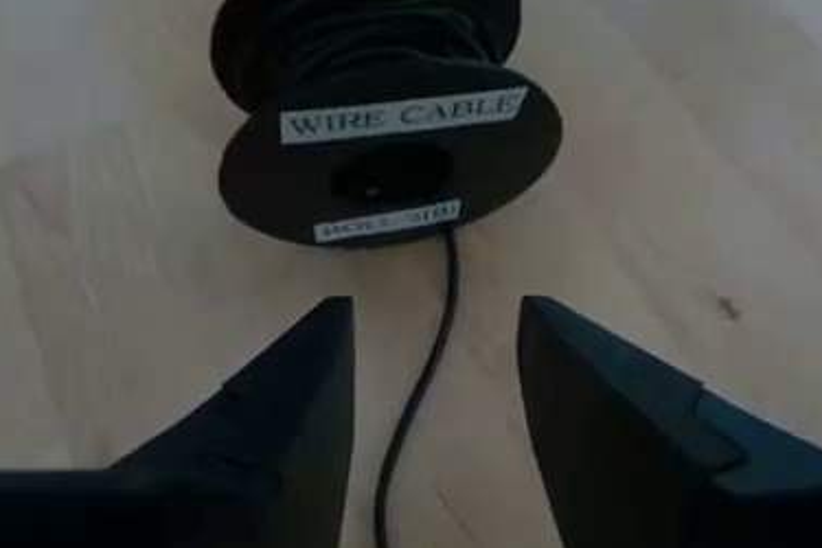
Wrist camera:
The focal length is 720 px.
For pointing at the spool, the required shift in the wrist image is up.
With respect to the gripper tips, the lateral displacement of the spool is 0.6 cm left.
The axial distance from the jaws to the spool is 3.0 cm.
